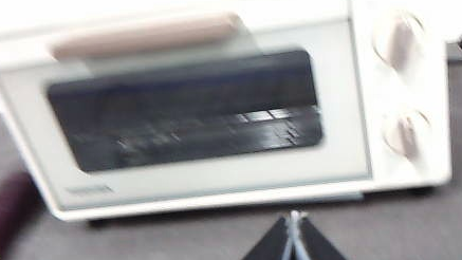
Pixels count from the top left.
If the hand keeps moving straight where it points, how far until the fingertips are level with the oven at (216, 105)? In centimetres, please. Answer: Still 25.2 centimetres.
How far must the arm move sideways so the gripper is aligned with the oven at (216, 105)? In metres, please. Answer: 0.065 metres left, more or less.
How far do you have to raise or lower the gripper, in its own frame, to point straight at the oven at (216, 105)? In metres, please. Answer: Move 0.044 metres down.
